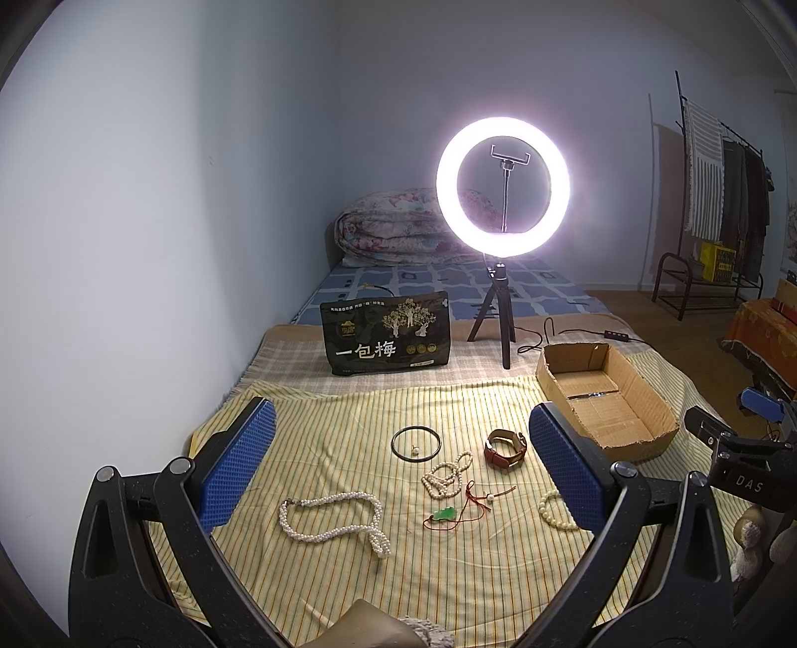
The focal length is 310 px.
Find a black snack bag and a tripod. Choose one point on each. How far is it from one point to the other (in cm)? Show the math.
Black snack bag: at (385, 334), depth ≈ 57.2 cm
Tripod: at (504, 309), depth ≈ 59.0 cm
Difference in the image plane ≈ 24.0 cm
Depth difference = 59.0 - 57.2 = 1.8 cm
Straight-line distance = sqrt(difference in the image plane^2 + depth difference^2) = sqrt(24.0^2 + 1.8^2) = 24.1 cm
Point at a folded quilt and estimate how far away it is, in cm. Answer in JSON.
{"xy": [394, 230], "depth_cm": 128.7}
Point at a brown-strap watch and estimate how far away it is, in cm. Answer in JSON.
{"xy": [506, 448], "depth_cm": 39.4}
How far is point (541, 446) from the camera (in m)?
0.093
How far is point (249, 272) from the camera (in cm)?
63.7
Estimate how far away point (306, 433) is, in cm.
42.9
